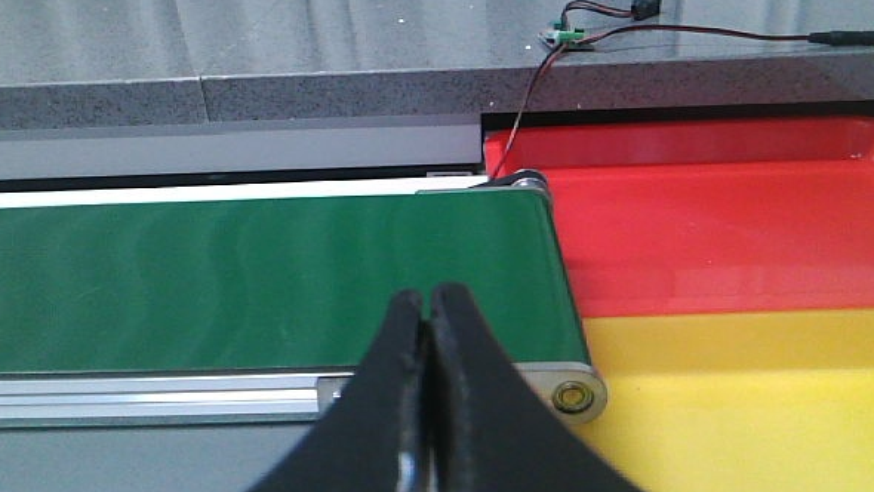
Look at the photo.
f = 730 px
Input: Tell me the distance between the camera and the yellow tray near 741,415.
Output: Around 347 mm
Input: Tell me how to nudge the arm so it's aiming right at the yellow tray near 741,415.
Output: Right by 146 mm; down by 170 mm
